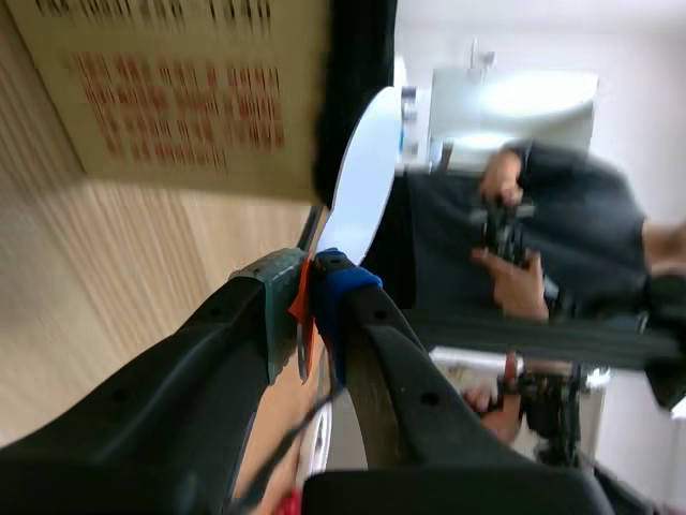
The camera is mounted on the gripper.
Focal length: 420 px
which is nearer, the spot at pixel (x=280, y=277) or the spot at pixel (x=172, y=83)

the spot at pixel (x=280, y=277)

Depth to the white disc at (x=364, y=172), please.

approximately 14.8 cm

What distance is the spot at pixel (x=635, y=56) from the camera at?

approximately 236.6 cm

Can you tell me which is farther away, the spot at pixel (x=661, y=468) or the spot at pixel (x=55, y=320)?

the spot at pixel (x=661, y=468)

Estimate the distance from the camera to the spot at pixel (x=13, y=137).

approximately 13.3 cm

